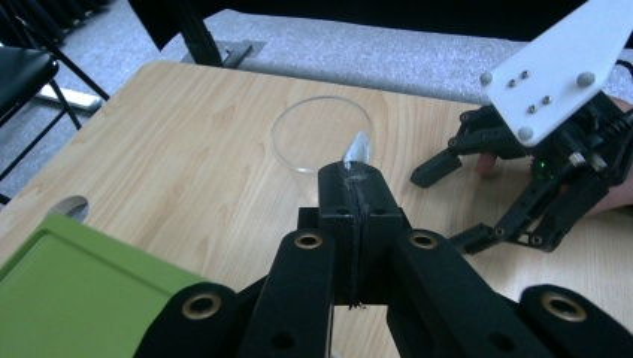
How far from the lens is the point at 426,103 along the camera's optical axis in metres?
0.351

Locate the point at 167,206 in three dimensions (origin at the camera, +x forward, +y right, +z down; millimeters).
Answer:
(327, -150, 28)

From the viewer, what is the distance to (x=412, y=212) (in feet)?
0.928

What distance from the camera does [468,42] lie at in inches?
52.20

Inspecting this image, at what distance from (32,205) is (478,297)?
45.8cm

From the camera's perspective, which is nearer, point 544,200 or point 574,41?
point 574,41

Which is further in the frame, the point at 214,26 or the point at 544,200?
the point at 214,26

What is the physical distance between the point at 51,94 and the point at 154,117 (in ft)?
4.993

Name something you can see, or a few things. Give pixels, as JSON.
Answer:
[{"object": "clear cup", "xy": [321, 133]}]

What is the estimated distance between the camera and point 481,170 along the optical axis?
0.882 ft

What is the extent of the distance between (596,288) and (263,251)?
25.1cm

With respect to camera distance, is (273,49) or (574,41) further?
(273,49)

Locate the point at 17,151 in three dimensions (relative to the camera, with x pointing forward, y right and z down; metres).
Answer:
(1.361, -1.267, -0.118)

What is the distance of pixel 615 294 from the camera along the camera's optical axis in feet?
0.735

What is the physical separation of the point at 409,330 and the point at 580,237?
0.256 meters

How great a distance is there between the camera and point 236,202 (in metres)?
0.316

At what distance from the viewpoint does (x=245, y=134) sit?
366 mm

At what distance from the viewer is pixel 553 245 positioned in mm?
198
